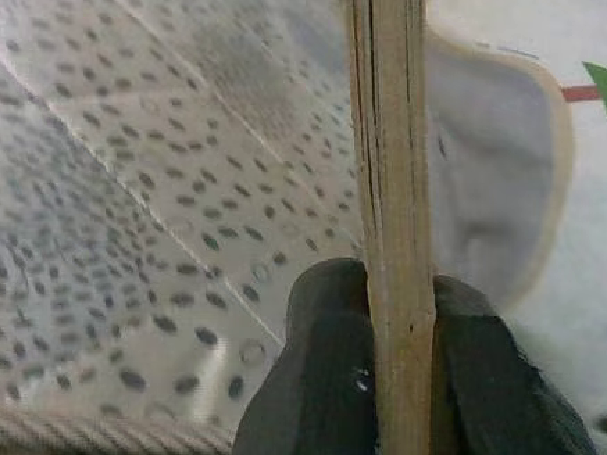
| the surface at (x=549, y=339) camera range | 229 millimetres. |
| the surface at (x=49, y=61) camera range | 262 millimetres. |
| the surface at (x=567, y=14) camera range | 305 millimetres. |
